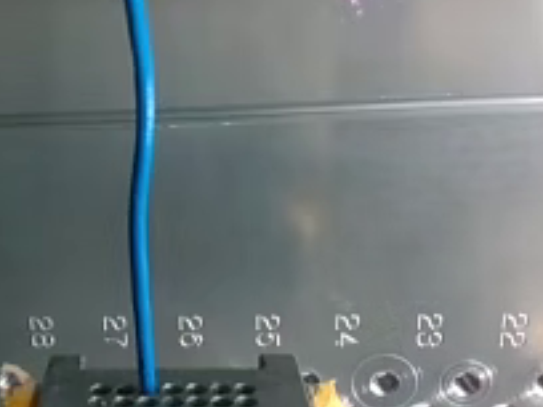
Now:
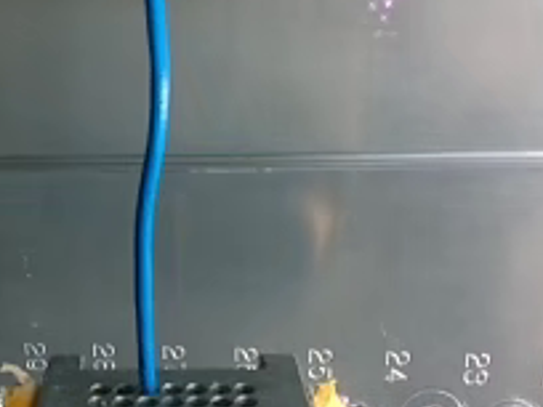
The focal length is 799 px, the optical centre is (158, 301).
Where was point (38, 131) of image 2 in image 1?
out of view
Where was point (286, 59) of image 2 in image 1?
[221, 5]
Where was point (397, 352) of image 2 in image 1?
[347, 315]
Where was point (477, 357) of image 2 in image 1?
[430, 318]
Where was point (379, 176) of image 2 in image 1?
[323, 129]
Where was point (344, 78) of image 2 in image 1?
[284, 24]
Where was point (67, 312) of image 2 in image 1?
[2, 284]
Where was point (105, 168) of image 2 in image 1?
[34, 128]
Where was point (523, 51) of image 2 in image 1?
out of view
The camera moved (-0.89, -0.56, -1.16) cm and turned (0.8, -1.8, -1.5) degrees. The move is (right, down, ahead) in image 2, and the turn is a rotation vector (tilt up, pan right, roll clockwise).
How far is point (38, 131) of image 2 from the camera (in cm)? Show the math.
Same point in image 1: out of view, so can't triangulate
Estimated depth ~ 20.6 cm
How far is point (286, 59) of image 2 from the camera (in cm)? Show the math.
Same point in image 1: (221, 5)
Lens distortion: small
Corrected for the turn = (221, 5) rotated by (-0.8, 1.8, 1.5) degrees = (254, 19)
Parallax in y = 19 - 59 = -40 px
Pixels from centre = 19 - 301 = -282 px
Depth = (focal length * move down - pixels from centre * move ahead) / parallax = (799 * (-0.56) - (-282) * (-1.16)) / (-40) = (-447.44 - 327.12) / (-40) = -774.56 / (-40) = 19.4 cm
